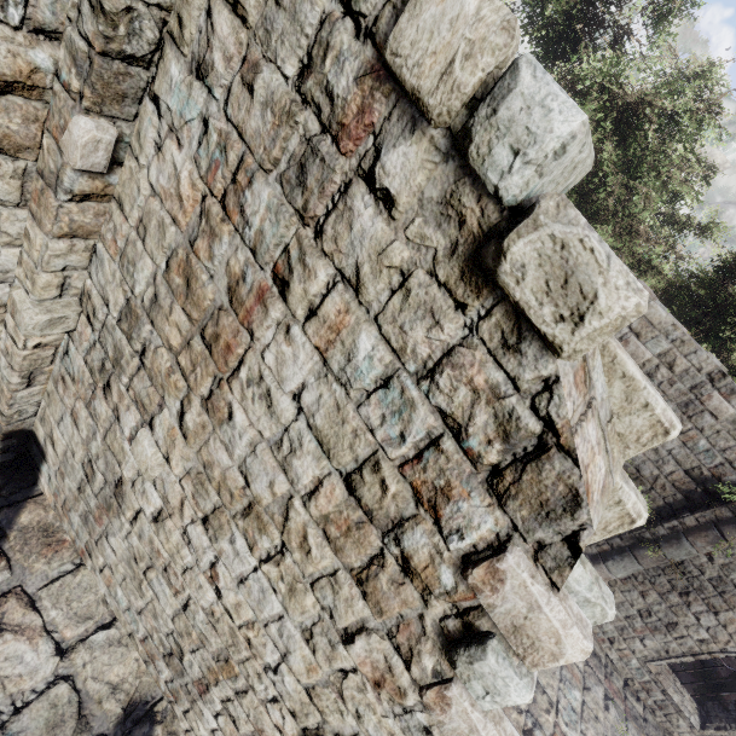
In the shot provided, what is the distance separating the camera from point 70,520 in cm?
500

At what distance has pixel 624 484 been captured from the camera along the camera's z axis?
6.42 ft

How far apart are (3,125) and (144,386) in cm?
199

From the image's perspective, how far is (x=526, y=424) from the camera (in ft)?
5.64

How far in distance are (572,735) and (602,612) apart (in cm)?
1033

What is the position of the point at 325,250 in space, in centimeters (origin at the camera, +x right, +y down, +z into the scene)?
(-23, -65, 214)

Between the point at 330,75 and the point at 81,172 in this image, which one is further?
the point at 81,172

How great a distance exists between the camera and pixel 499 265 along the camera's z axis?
1548 mm

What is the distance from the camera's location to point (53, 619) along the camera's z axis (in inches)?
185

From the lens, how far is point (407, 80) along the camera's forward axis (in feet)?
5.34

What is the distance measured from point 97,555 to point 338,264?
16.9ft

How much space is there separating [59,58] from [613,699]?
16190 millimetres

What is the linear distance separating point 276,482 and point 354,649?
1.27m

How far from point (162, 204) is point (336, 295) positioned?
165 cm

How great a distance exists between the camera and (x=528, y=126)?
4.67 ft

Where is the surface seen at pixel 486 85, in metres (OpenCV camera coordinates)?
(0.47, -1.11, 1.54)

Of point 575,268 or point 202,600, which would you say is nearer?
point 575,268

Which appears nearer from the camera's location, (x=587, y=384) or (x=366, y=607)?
(x=587, y=384)

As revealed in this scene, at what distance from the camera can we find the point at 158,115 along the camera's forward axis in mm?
2634

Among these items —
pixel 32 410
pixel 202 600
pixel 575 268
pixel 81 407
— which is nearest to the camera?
pixel 575 268

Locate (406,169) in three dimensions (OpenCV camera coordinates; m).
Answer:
(0.18, -0.91, 1.79)

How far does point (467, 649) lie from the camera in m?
2.06

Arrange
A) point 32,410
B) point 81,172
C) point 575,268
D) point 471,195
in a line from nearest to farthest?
point 575,268, point 471,195, point 81,172, point 32,410
